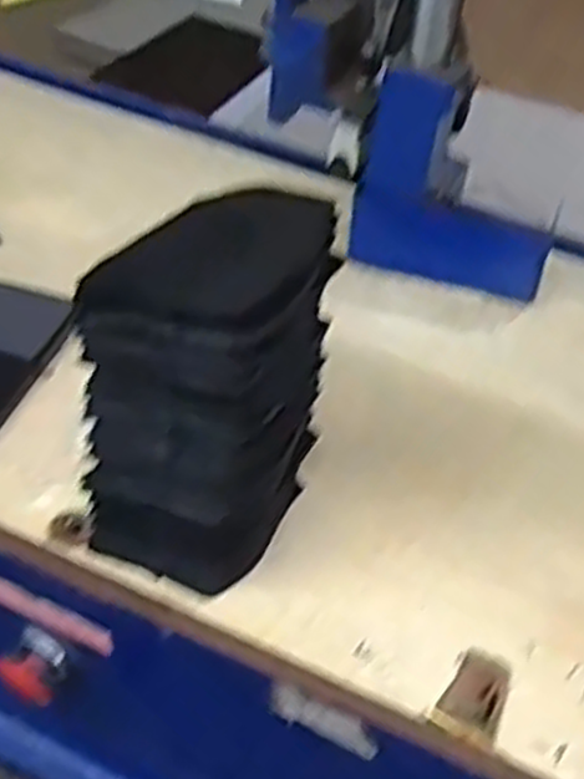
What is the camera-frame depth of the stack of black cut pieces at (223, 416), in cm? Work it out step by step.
Opposite edges: (259, 188), (200, 595)
Physical size across the view: about 18.9 cm
Size in pixels = sqrt((259 - 200)^2 + (595 - 188)^2) = 411 px
Focal length: about 920 px
Depth = focal length * physical size / size in pixels = 920 * 18.9 / 411 = 42.3 cm
